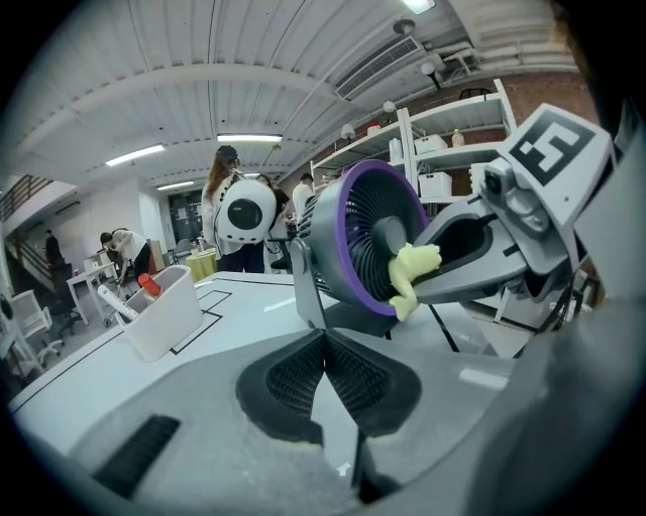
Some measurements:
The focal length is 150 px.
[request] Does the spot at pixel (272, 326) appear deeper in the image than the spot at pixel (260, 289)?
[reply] No.
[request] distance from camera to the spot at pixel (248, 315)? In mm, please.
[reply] 227
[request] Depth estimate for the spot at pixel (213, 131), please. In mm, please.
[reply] 2157
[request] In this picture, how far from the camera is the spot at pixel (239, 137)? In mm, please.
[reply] 2159
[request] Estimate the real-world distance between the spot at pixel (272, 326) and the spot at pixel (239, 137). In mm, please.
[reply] 3287
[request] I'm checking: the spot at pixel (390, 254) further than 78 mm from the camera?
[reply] Yes.
